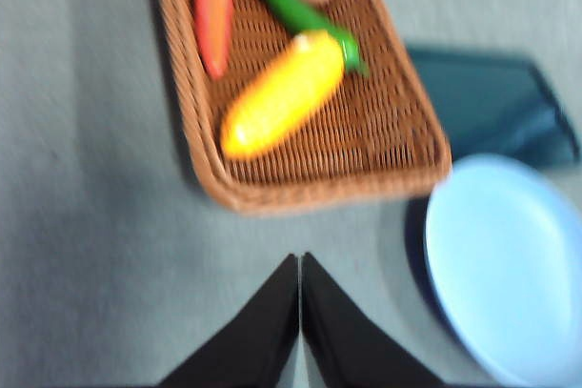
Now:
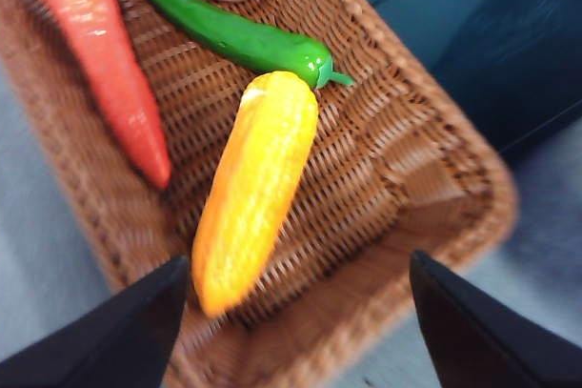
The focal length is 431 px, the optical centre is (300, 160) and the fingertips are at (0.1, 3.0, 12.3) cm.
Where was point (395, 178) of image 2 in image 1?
[371, 146]
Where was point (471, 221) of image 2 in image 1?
[421, 166]
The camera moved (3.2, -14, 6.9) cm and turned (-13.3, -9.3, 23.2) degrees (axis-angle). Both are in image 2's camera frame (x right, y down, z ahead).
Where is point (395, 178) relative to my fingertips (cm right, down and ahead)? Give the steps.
Match in image 1: (371, 146)
Lens distortion: small
Without the rotation = (371, 146) rotated by (13.3, 9.3, -23.2) degrees = (415, -1)
Parallax in y = -1 - 178 = -179 px
Pixels from centre = -1 - 160 = -161 px
Depth = (focal length * move down - pixels from centre * move ahead) / parallax = (431 * (-14) - (-161) * 6.9) / (-179) = (-6034 - (-1110.9)) / (-179) = -4923.1 / (-179) = 27.5 cm
Right of the camera = (x - centre x) * depth / focal length = (395 - 300) * 27.5 / 431 = 6.1 cm
Down from the camera = (y - centre y) * depth / focal length = (178 - 160) * 27.5 / 431 = 1.1 cm
From the fingertips = (right, down, depth) - fingertips = (6.1, 1.1, 27.5) - (0.1, 3.0, 12.3) = (6.0, -1.9, 15.2) cm
Between the fingers? no
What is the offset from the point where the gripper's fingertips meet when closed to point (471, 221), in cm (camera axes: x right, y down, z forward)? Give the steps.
Match in image 1: (421, 166)
Lens distortion: small
Without the rotation = (421, 166) rotated by (13.3, 9.3, -23.2) degrees = (476, -5)
Parallax in y = -5 - 221 = -226 px
Pixels from centre = -5 - 160 = -165 px
Depth = (focal length * move down - pixels from centre * move ahead) / parallax = (431 * (-14) - (-165) * 6.9) / (-226) = (-6034 - (-1138.5)) / (-226) = -4895.5 / (-226) = 21.7 cm
Right of the camera = (x - centre x) * depth / focal length = (471 - 300) * 21.7 / 431 = 8.6 cm
Down from the camera = (y - centre y) * depth / focal length = (221 - 160) * 21.7 / 431 = 3.1 cm
From the fingertips = (right, down, depth) - fingertips = (8.6, 3.1, 21.7) - (0.1, 3.0, 12.3) = (8.5, 0.1, 9.4) cm
Between the fingers? no
